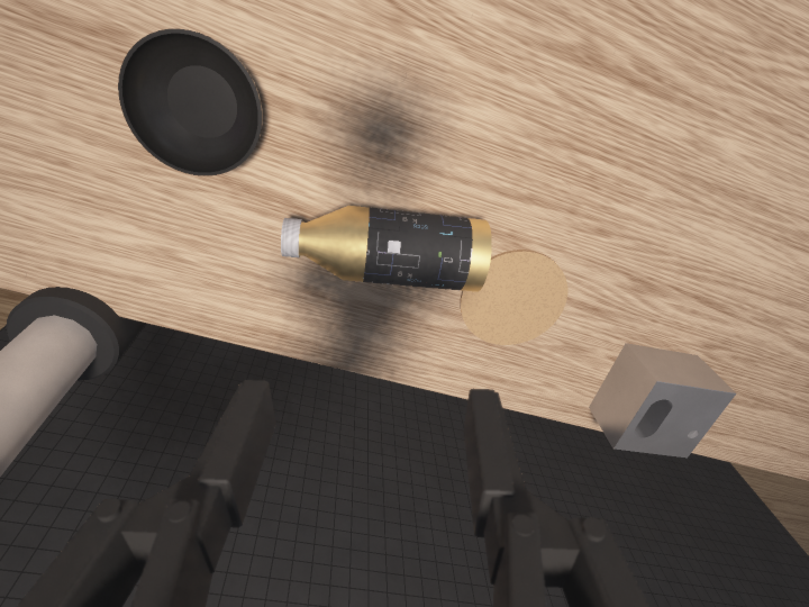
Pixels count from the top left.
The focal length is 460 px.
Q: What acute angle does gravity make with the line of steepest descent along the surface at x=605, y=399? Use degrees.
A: 0
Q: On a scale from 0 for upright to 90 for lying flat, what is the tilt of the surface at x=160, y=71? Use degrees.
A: 57
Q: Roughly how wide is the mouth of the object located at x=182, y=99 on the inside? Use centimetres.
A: 9
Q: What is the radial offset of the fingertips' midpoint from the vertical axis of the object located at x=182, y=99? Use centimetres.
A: 13
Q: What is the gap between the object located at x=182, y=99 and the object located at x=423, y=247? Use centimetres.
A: 5
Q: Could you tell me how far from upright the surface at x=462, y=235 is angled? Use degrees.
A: 37
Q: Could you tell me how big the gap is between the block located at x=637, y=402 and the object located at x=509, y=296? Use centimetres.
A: 9
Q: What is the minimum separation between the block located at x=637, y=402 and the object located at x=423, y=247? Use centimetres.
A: 19
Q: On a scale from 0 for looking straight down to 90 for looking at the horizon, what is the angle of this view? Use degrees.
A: 31
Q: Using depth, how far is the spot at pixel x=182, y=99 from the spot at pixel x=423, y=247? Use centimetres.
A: 20
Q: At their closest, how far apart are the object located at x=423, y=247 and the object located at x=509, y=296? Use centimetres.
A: 1
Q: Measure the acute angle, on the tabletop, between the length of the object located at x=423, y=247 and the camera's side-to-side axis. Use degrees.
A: 8
